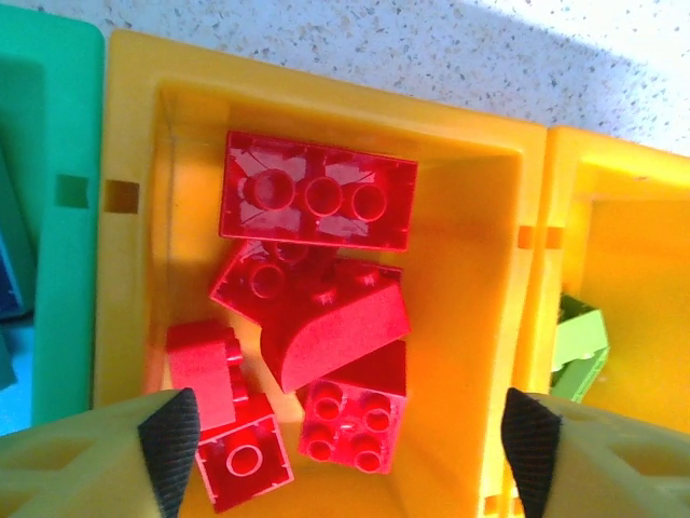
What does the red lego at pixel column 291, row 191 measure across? 3.1 centimetres
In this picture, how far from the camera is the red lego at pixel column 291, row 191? 13.0 centimetres
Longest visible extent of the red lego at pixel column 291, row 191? 6.3 centimetres
